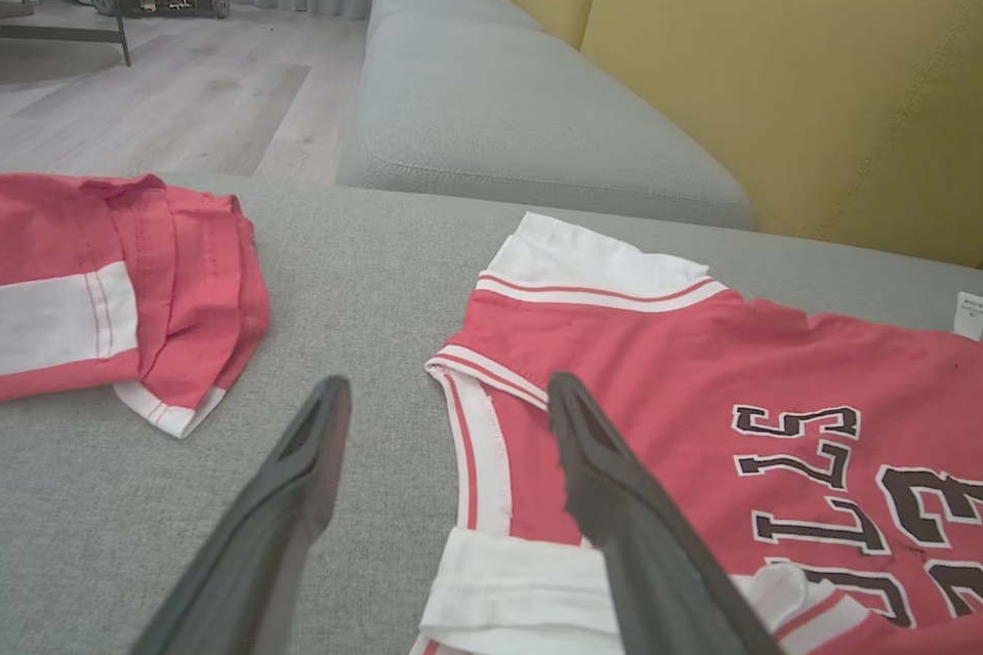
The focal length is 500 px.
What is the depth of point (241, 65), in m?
2.03
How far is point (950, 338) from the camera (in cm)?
33.3
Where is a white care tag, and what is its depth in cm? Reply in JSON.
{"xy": [972, 304], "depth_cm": 41.2}
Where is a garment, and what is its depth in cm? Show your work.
Pixel: (79, 284)
Edges: (24, 396), (59, 176)
Apparent span = sqrt((59 - 24)^2 + (396 - 176)^2) = 223 px
Actual span ≈ 9.9 cm
Depth = focal length * actual span / apparent span = 500 * 9.9 / 223 = 22.2 cm
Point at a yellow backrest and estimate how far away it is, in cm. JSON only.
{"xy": [881, 79], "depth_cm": 55.3}
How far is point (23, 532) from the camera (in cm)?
17.9
